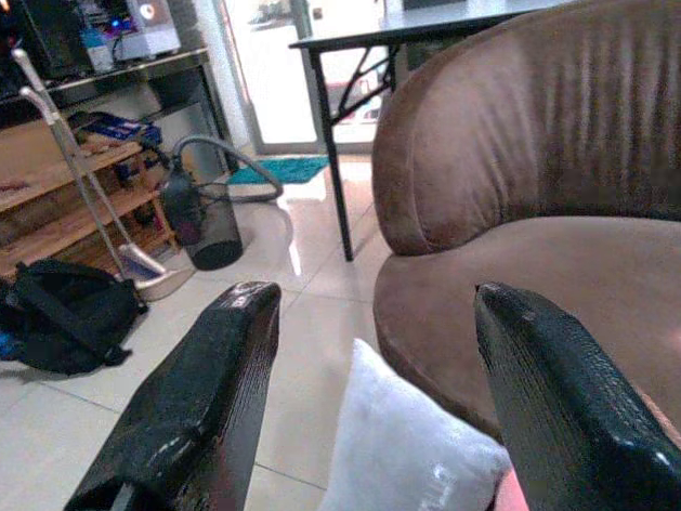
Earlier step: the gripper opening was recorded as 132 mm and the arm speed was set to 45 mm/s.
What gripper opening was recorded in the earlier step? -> The recorded gripper opening was 132 mm.
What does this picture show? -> A two-fingered black gripper is pointed at a white pillow on a tiled floor, beside a brown padded chair in a room with tables and shelves.
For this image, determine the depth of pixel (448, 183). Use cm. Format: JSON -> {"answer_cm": 74.2}
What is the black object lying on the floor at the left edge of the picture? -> A black backpack
